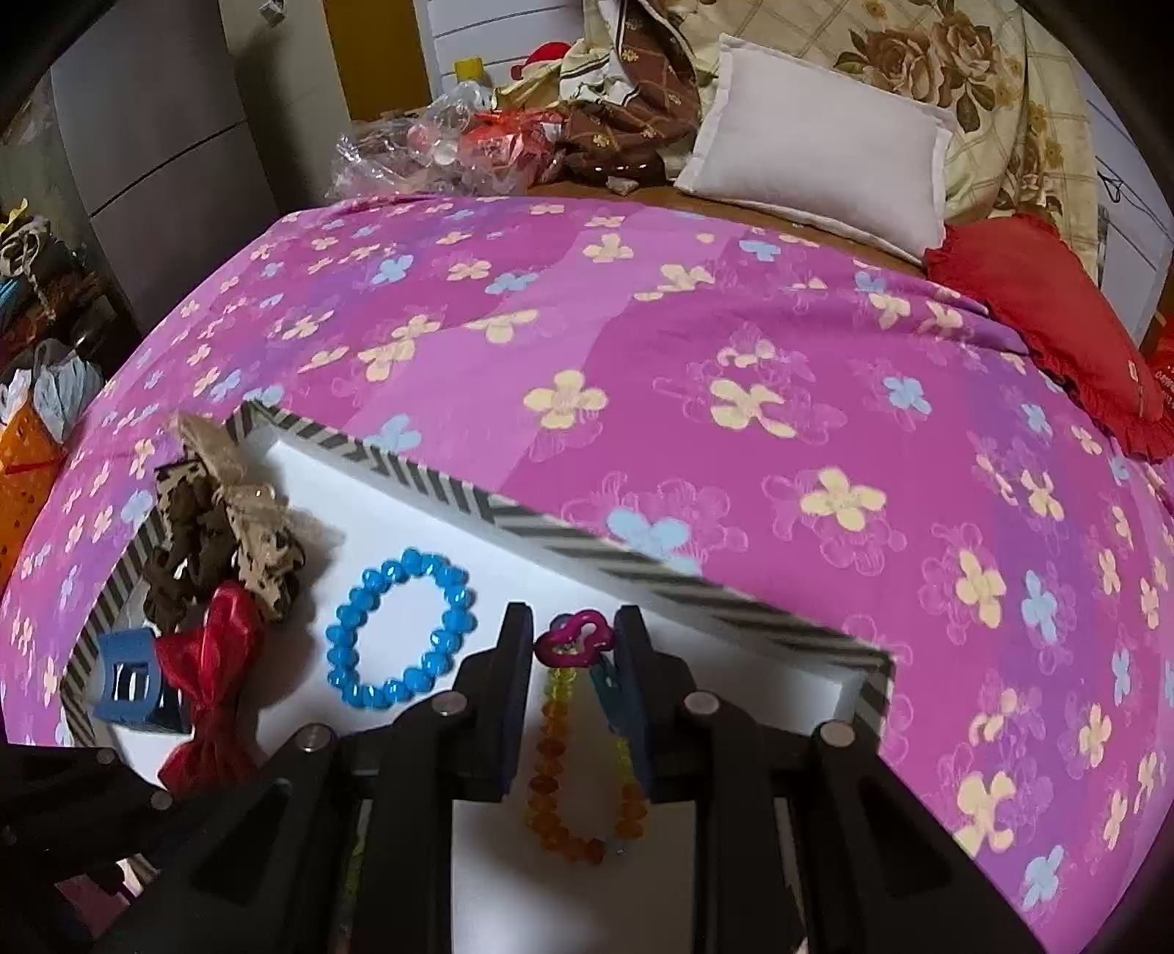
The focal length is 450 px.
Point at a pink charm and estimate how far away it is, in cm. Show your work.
Position in the image: (564, 647)
Edges: (572, 615), (574, 667)
Size in the image = √((574 - 572)² + (667 - 615)²) = 52 px
Actual size ≈ 1.5 cm
Distance = focal length · actual size / size in the image = 450 · 1.5 / 52 = 13.0 cm
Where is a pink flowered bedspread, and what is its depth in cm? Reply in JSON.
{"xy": [813, 428], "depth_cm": 20.8}
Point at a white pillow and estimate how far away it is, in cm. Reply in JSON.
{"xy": [878, 183], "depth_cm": 38.6}
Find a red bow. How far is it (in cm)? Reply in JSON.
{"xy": [205, 660], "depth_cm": 13.2}
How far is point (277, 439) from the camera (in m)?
0.236
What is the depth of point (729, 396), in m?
0.226
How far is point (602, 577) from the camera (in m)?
0.155
